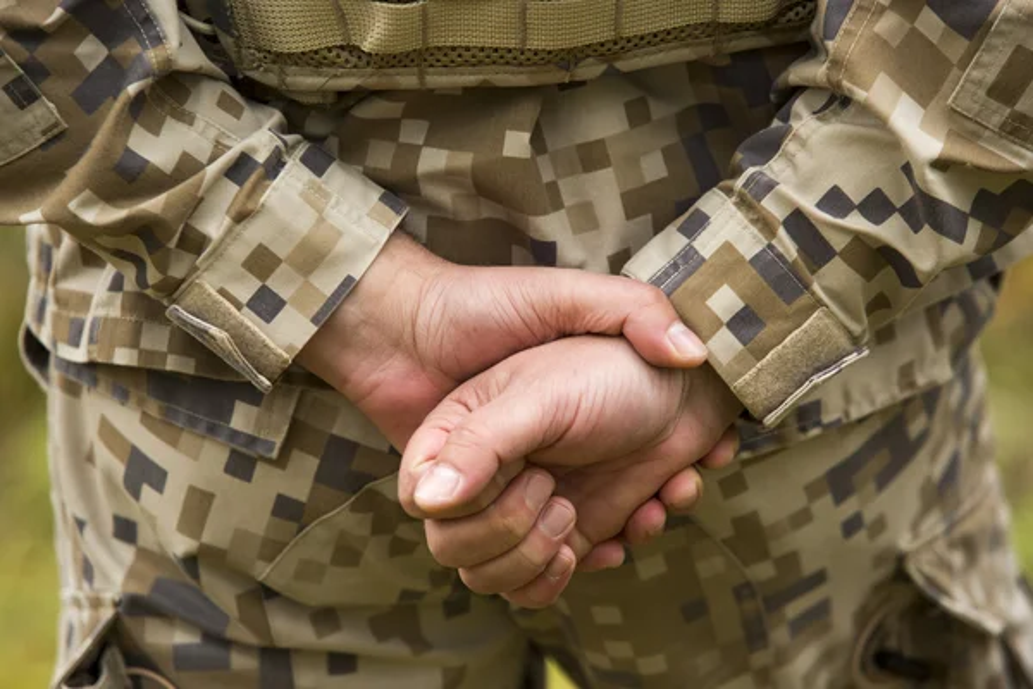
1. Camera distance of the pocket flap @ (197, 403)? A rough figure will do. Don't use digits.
Thirty-three inches.
